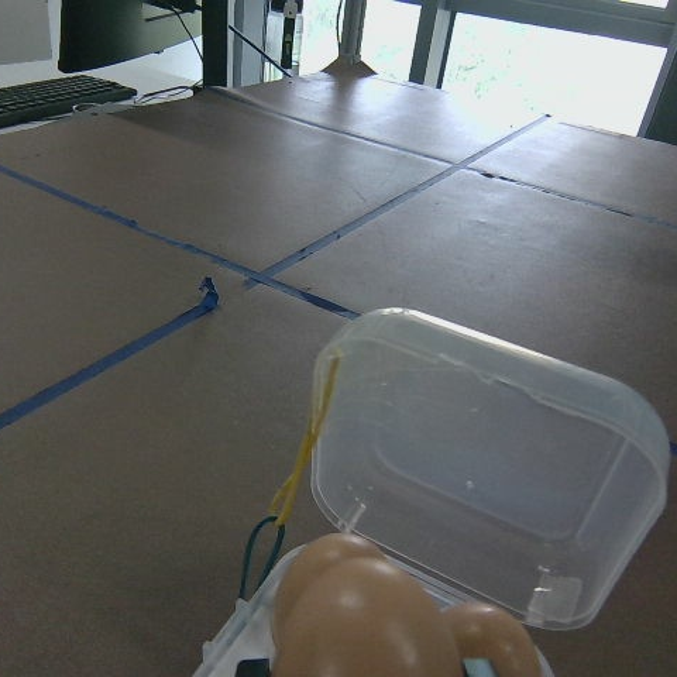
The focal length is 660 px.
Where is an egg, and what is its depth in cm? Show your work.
Pixel: (364, 619)
Opposite edges: (288, 617), (443, 617)
Apparent span = 443 - 288 = 155 px
True span ≈ 3.5 cm
Depth = focal length * true span / apparent span = 660 * 3.5 / 155 = 14.9 cm
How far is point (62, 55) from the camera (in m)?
0.807
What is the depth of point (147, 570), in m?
0.275
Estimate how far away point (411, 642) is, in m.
0.136
